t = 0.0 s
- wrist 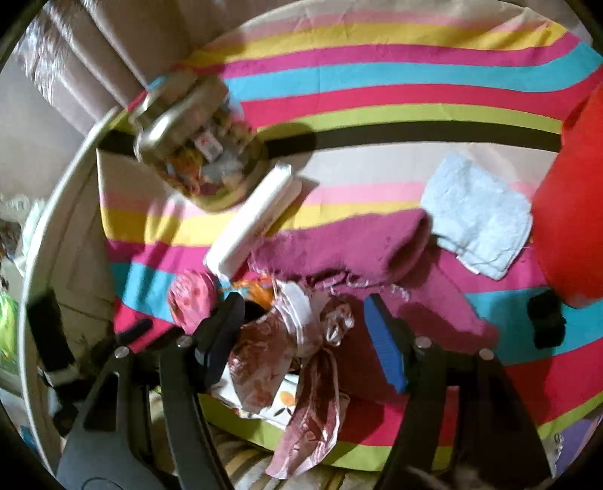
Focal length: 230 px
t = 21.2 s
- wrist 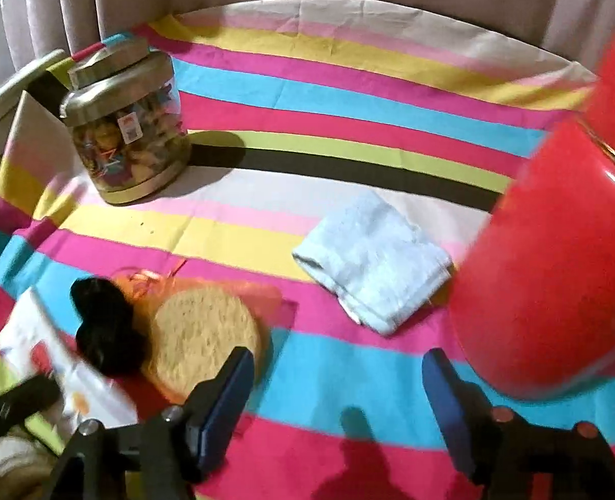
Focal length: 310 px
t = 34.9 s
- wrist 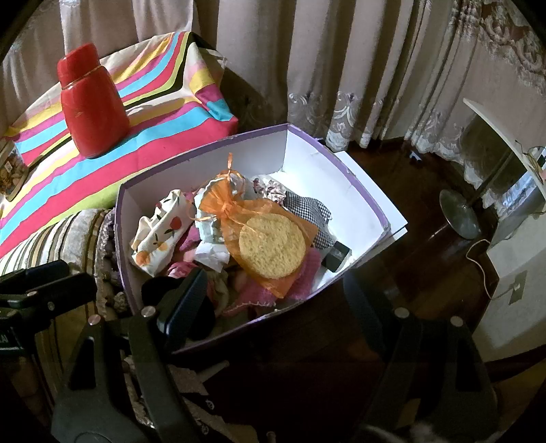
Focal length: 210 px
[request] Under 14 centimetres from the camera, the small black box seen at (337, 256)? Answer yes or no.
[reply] No.
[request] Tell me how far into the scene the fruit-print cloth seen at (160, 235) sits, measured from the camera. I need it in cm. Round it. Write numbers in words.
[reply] Twenty-three centimetres.
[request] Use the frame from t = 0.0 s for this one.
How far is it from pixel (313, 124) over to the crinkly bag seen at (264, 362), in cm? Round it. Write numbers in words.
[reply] Thirty-one centimetres.
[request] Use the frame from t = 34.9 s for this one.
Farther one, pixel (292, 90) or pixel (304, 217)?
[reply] Pixel (292, 90).
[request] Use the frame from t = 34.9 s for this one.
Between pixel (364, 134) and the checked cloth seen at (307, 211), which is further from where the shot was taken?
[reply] Pixel (364, 134).
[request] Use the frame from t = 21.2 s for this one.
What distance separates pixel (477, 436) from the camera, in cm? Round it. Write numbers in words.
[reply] Six centimetres.
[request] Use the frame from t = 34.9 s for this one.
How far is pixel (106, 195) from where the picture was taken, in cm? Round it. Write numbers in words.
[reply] Twenty-five centimetres.
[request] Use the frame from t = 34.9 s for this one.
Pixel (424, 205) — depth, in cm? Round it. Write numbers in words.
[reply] One hundred fourteen centimetres.
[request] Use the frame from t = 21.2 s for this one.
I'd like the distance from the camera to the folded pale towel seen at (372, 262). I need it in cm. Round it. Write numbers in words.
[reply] Twenty-two centimetres.
